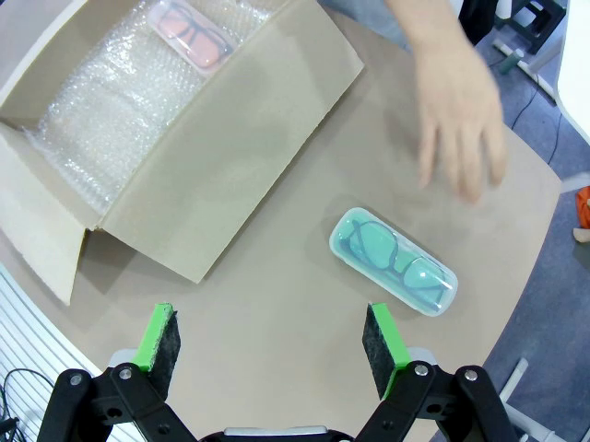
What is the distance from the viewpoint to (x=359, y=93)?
399 mm

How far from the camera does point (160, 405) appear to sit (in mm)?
75

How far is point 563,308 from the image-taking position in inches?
47.79

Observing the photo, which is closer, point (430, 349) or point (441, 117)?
point (441, 117)

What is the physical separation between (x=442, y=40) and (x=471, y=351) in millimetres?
367

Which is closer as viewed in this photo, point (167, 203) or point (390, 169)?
point (167, 203)

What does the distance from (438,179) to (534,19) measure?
67.75 inches

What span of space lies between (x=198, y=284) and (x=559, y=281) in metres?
1.632

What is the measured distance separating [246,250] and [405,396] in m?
0.308

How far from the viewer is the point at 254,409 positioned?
35.9cm

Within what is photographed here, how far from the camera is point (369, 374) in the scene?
36.6cm

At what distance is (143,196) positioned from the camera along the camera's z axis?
294 millimetres

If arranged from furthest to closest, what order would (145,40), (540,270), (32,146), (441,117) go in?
1. (540,270)
2. (145,40)
3. (32,146)
4. (441,117)

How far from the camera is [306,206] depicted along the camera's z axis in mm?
383

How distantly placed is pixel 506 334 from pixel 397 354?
4.824 feet

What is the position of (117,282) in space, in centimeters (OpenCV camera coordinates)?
(-22.0, 6.8, 36.9)

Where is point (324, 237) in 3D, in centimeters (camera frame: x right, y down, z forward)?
(3.4, 1.1, 38.1)

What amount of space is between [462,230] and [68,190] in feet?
1.553

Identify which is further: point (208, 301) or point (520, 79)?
point (520, 79)

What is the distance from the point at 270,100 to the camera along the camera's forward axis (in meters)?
0.336

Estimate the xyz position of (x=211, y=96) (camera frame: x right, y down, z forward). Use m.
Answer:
(-0.082, -0.128, 0.301)

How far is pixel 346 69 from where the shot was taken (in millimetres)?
375

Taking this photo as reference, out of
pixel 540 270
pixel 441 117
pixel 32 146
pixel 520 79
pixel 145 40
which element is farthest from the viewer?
pixel 520 79
